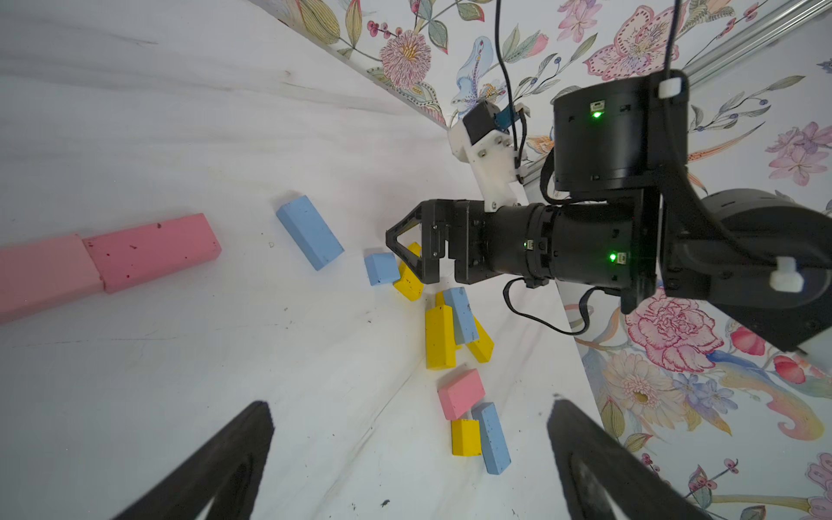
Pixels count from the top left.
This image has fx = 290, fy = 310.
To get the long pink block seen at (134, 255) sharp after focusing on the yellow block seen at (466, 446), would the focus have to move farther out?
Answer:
No.
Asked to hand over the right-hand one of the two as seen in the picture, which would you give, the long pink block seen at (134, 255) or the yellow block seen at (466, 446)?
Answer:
The yellow block.
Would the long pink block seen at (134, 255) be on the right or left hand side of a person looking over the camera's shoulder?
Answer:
Left.
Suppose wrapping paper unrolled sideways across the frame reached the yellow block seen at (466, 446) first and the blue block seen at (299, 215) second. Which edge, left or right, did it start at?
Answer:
Right.
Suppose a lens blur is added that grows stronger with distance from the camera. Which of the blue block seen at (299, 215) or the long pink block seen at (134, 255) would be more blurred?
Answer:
The blue block.
